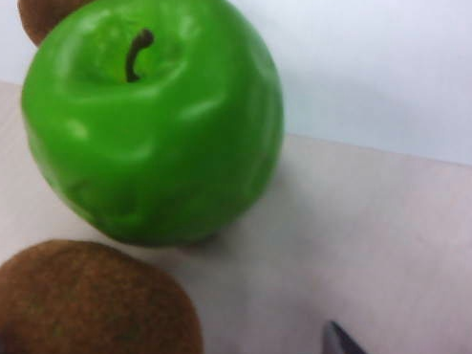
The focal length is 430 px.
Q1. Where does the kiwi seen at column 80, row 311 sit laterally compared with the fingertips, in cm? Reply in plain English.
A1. The left/right gap between the gripper fingers and the kiwi seen at column 80, row 311 measures 1.8 centimeters to the left.

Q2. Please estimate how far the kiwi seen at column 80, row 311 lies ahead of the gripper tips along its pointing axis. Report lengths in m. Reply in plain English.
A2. In the pointing direction, the distance still to close between the jaws and the kiwi seen at column 80, row 311 is 0.006 meters.

